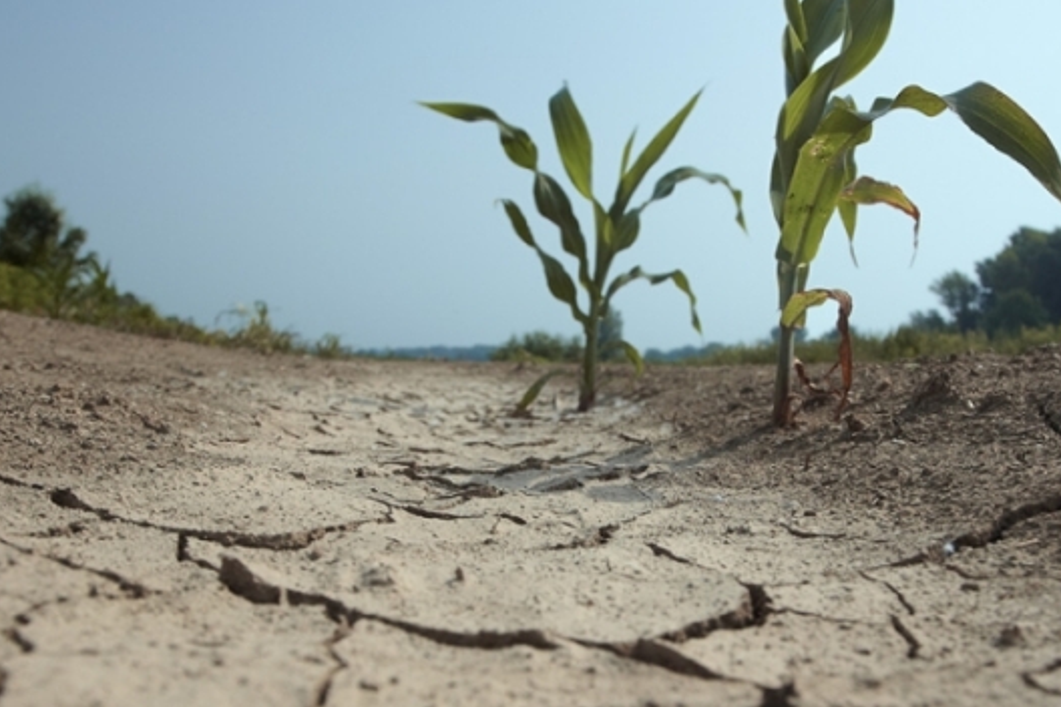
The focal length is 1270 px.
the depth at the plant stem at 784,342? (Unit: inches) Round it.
Close to 41in.
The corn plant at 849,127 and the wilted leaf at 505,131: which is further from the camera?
The wilted leaf is deeper.
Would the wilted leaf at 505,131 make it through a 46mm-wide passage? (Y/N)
Y.
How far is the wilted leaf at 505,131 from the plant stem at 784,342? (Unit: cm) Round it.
My estimate is 39cm.
